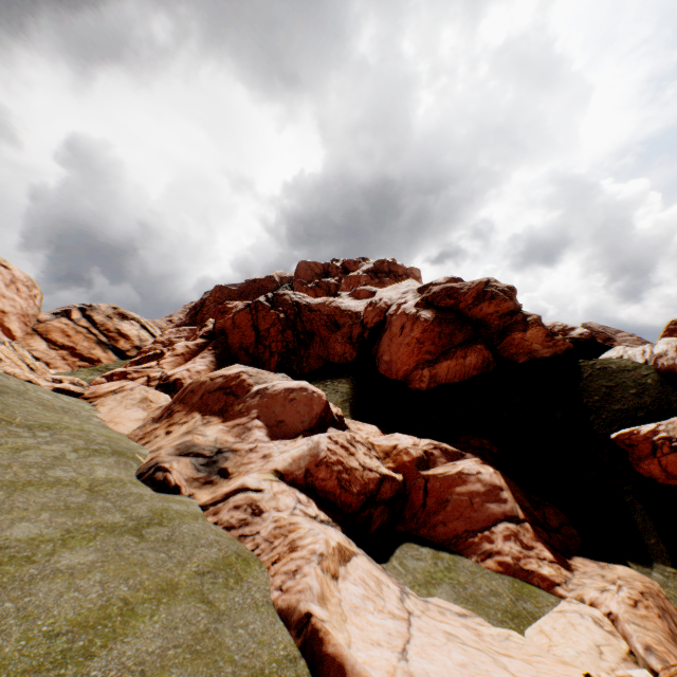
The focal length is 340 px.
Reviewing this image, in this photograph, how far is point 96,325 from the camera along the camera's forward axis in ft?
176

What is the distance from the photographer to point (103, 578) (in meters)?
7.66

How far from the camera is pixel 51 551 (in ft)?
26.4

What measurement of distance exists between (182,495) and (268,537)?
4.84 m

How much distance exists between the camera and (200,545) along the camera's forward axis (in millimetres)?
9664

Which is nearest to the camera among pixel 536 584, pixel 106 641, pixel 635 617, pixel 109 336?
pixel 106 641

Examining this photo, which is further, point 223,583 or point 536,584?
point 536,584

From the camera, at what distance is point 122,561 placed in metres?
8.35

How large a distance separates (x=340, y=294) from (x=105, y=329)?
37818 millimetres

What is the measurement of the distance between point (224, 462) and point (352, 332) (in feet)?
85.5

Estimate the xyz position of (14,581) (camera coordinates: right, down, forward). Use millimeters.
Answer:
(-6678, 5001, 6973)

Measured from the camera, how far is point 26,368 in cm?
3303

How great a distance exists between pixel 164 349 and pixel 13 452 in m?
31.4

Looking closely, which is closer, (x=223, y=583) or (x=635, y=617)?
(x=223, y=583)

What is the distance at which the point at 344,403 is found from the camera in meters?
30.0

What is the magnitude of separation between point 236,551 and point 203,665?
352 cm

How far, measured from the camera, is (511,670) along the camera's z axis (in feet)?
26.0

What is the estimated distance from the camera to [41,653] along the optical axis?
5.79 meters

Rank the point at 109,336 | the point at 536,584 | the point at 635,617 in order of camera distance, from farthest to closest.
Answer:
the point at 109,336, the point at 536,584, the point at 635,617

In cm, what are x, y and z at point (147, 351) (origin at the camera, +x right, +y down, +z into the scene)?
(-3051, 211, 5409)

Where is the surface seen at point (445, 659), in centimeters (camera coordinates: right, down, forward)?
(226, 677, 714)

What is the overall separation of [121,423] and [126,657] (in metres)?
19.2
